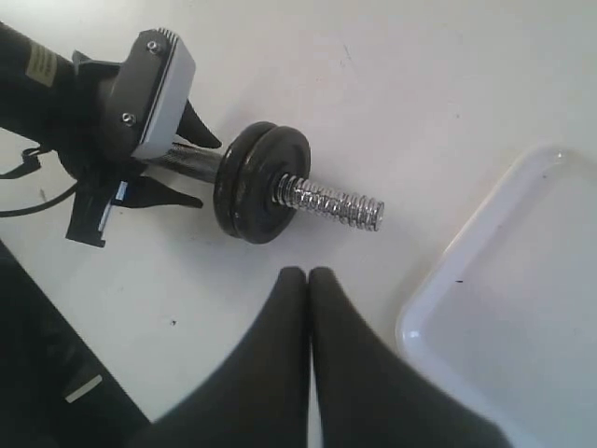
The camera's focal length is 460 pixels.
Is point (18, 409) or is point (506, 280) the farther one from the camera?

point (18, 409)

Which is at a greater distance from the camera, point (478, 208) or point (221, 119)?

point (221, 119)

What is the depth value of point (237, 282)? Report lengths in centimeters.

39.0

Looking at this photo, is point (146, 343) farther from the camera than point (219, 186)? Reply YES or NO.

YES

